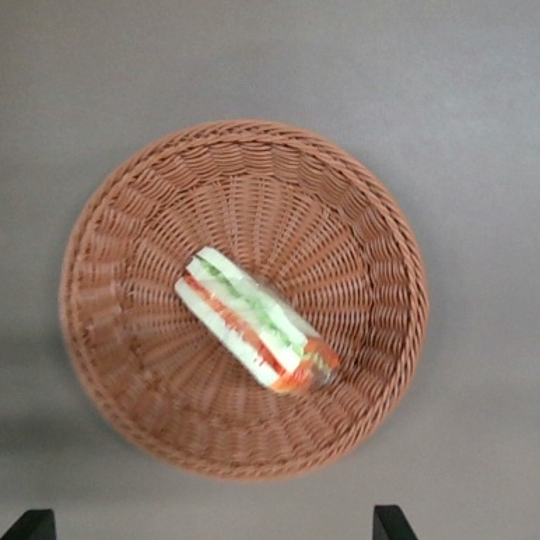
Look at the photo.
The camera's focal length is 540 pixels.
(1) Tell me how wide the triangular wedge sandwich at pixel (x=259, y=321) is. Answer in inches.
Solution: I'd estimate 2.1 inches.
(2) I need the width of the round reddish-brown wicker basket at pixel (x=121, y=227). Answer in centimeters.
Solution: Close to 29.3 centimeters.
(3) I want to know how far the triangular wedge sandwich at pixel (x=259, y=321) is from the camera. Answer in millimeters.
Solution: The camera is 392 millimeters from the triangular wedge sandwich at pixel (x=259, y=321).
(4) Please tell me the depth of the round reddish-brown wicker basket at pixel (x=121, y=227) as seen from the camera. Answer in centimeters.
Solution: 44.2 centimeters.
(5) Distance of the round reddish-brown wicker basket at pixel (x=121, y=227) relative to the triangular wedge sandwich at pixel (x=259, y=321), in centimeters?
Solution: ~14.8 centimeters
